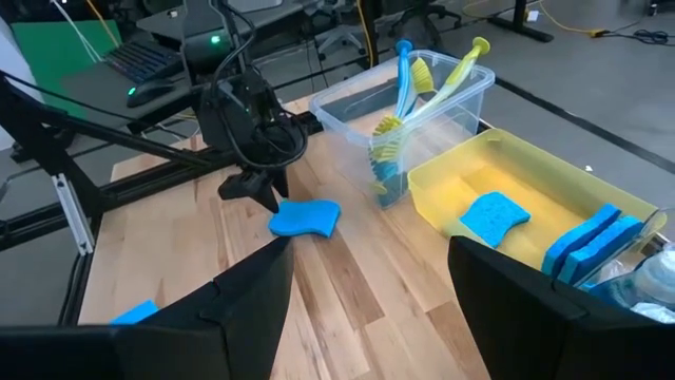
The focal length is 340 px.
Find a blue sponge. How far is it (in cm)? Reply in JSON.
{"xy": [496, 214], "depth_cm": 48.1}
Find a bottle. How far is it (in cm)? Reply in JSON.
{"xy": [645, 286], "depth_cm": 25.0}
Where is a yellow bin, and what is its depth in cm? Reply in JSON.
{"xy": [496, 163], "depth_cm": 57.4}
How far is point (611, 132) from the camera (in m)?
1.806
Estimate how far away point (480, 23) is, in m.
3.233
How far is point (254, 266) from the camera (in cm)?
8.2
